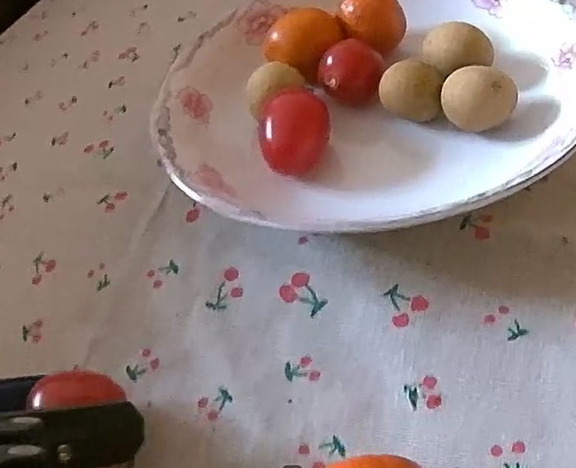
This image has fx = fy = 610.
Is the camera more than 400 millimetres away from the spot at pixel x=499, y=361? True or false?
False
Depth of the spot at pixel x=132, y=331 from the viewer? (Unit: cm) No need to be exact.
About 23 centimetres
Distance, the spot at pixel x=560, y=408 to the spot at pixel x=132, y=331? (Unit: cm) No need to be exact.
About 16 centimetres
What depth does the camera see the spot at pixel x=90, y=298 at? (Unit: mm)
About 244 millimetres
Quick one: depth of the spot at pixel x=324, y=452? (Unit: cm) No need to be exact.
About 18 centimetres
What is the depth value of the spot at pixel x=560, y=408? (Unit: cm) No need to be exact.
About 17 centimetres
